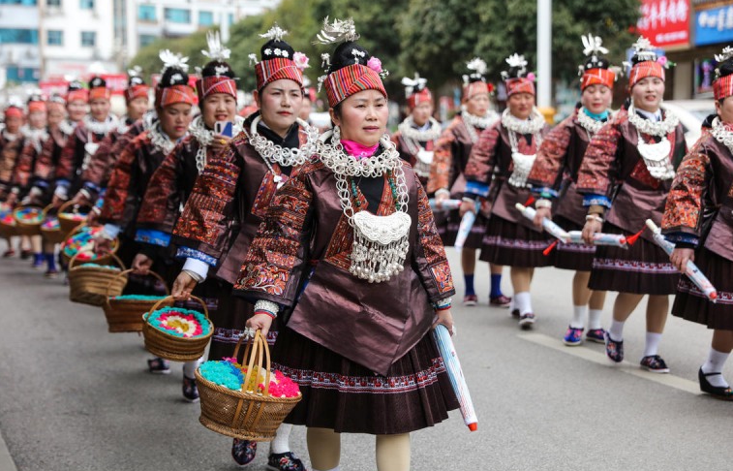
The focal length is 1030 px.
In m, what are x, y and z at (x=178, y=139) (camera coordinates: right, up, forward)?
(-1.31, 0.67, 7.20)

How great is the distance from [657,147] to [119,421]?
3941mm

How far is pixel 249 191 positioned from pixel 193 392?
1962mm

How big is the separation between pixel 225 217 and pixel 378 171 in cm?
143

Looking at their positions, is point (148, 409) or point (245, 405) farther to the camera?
point (148, 409)

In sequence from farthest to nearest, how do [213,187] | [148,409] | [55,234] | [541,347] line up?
[55,234] > [541,347] > [148,409] > [213,187]

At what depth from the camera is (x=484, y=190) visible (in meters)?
9.28

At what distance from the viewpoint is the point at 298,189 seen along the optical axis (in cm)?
413

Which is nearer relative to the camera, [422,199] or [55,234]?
[422,199]

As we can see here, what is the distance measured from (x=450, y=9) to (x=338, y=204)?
20483mm

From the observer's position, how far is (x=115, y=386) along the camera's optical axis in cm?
729

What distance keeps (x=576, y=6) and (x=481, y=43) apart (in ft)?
7.09

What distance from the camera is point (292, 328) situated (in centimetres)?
404

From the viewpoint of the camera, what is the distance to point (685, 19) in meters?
25.6

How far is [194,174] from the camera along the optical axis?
6.27m

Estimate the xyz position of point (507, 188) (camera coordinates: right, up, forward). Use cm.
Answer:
(128, 42, 934)

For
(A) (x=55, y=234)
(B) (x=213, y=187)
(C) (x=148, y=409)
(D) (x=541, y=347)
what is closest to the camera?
(B) (x=213, y=187)

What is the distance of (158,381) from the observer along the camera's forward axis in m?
7.43

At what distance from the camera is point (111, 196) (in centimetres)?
732

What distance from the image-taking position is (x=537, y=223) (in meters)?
8.00

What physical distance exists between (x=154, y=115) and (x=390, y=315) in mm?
4288

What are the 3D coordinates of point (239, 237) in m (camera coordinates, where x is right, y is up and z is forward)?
(-0.66, -0.01, 5.35)

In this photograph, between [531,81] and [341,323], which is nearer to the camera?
[341,323]
